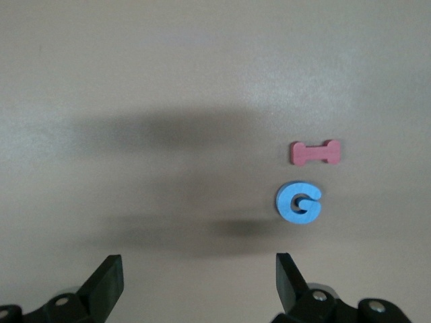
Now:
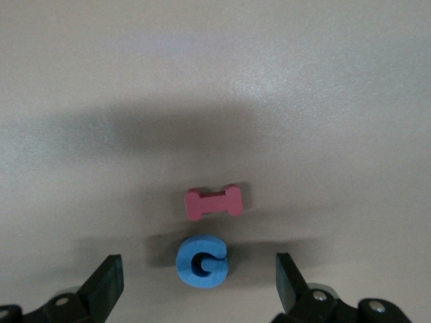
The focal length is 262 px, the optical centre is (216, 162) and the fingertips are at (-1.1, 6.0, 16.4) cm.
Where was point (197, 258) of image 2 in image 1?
[296, 198]
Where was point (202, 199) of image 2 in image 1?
[307, 149]
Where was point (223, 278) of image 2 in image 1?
[316, 215]
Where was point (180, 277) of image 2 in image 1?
[280, 213]
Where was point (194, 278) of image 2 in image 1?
[292, 214]
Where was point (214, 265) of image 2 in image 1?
[309, 205]
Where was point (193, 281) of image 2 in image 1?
[291, 217]
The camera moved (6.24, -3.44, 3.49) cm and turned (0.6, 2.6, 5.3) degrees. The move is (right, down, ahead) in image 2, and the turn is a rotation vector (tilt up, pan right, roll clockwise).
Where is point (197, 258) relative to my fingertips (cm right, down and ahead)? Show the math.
Match in image 1: (296, 198)
Lens distortion: small
With the camera's turn undone = (296, 198) rotated by (-0.6, -2.6, -5.3) degrees = (286, 193)
Parallax in x = 286 − 197 = 89 px
Pixels from centre = 286 − 216 = 70 px
Depth = (focal length × move right − pixels from centre × move ahead) ÷ parallax = (262 × 6.24 − 70 × 3.49) ÷ 89 = (1634.88 − 244.3) ÷ 89 = 1390.58 ÷ 89 = 15.6 cm
Right of the camera = (x − centre x) × depth ÷ focal length = (197 − 216) × 15.6 ÷ 262 = -1.1 cm
Down from the camera = (y − centre y) × depth ÷ focal length = (258 − 162) × 15.6 ÷ 262 = 5.7 cm
From the fingertips = (right, down, depth) − fingertips = (-1.1, 5.7, 15.6) − (-1.1, 6.0, 16.4) = (0.0, -0.3, -0.8) cm
Would closing now pinch that exact spot? yes
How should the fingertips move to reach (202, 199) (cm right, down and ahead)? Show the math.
Match in image 1: (307, 149)
Lens distortion: small
With the camera's turn undone = (307, 149) rotated by (-0.6, -2.6, -5.3) degrees = (292, 144)
Parallax in x = 292 − 202 = 90 px
Pixels from centre = 292 − 216 = 76 px
Depth = (focal length × move right − pixels from centre × move ahead) ÷ parallax = (262 × 6.24 − 76 × 3.49) ÷ 90 = (1634.88 − 265.24) ÷ 90 = 1369.64 ÷ 90 = 15.2 cm
Right of the camera = (x − centre x) × depth ÷ focal length = (202 − 216) × 15.2 ÷ 262 = -0.8 cm
Down from the camera = (y − centre y) × depth ÷ focal length = (199 − 162) × 15.2 ÷ 262 = 2.1 cm
From the fingertips = (right, down, depth) − fingertips = (-0.8, 2.1, 15.2) − (-1.1, 6.0, 16.4) = (0.3, -3.9, -1.2) cm
Would closing now pinch that exact spot? no
